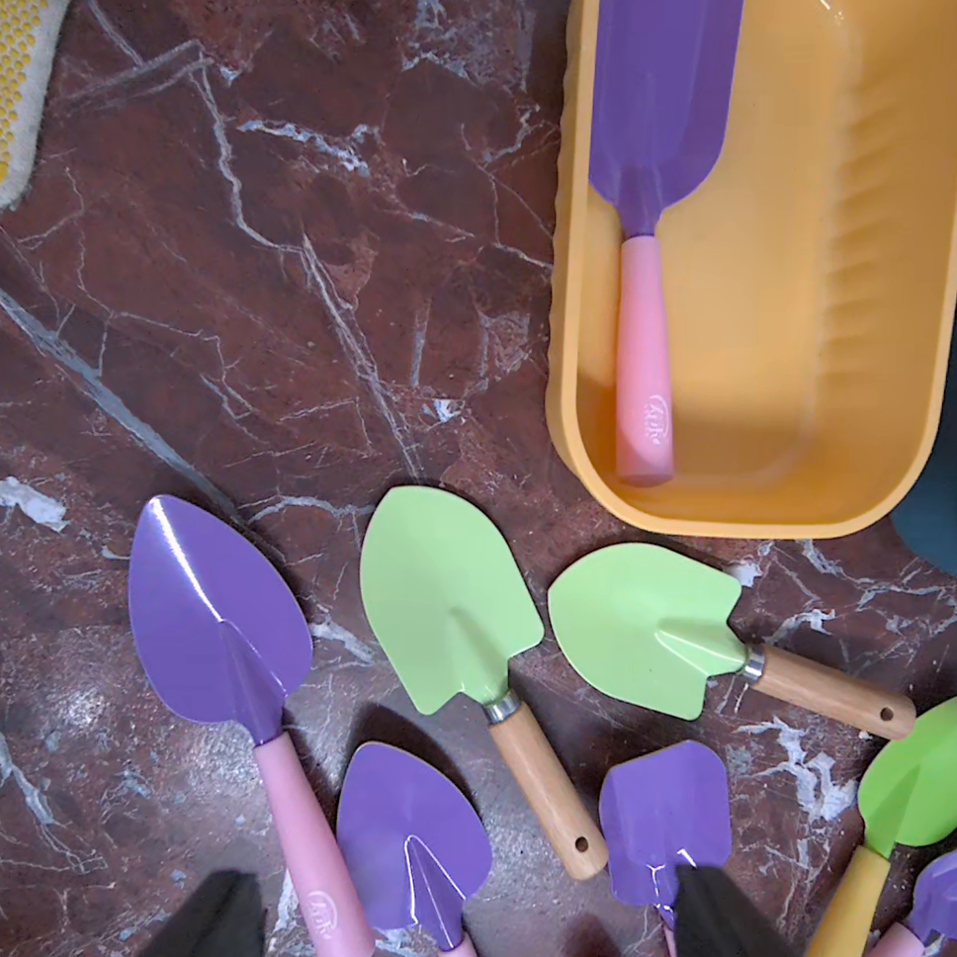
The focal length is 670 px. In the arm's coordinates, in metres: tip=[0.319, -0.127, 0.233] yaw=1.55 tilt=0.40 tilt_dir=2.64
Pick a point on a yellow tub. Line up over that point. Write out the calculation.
Yellow tub: at (814, 247)
Where the gripper would land: (375, 587)
Error right in the image ≈ 0.215 m
Error up in the image ≈ 0.149 m
Image right, in the arm's axes = (cos(yaw), sin(yaw)) = (cos(1.55), sin(1.55)) = (0.021, 1.000)
Image up, in the arm's axes = (-sin(yaw), cos(yaw)) = (-1.000, 0.021)
Move = error right × image right + error up × image up = 0.215 × (0.021, 1.000) + 0.149 × (-1.000, 0.021) = (-0.144, 0.218) m
Target = tip + move = (0.319, -0.127) + (-0.144, 0.218) = (0.175, 0.091) m
Distance to move = √((-0.144)² + 0.218²) = 0.261 m
Already lined up (within 0.02 m)? 0.261 ≥ 0.02, so no
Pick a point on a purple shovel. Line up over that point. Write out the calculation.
Purple shovel: at (220, 631)
Where the gripper would land: (375, 587)
Error right in the image ≈ -0.068 m
Error up in the image ≈ -0.017 m
Image right, in the arm's axes = (cos(yaw), sin(yaw)) = (cos(1.55), sin(1.55)) = (0.021, 1.000)
Image up, in the arm's axes = (-sin(yaw), cos(yaw)) = (-1.000, 0.021)
Move = error right × image right + error up × image up = -0.068 × (0.021, 1.000) + (-0.017) × (-1.000, 0.021) = (0.016, -0.068) m
Target = tip + move = (0.319, -0.127) + (0.016, -0.068) = (0.335, -0.195) m
Distance to move = √(0.016² + (-0.068)²) = 0.070 m
Already lined up (within 0.02 m)? 0.070 ≥ 0.02, so no
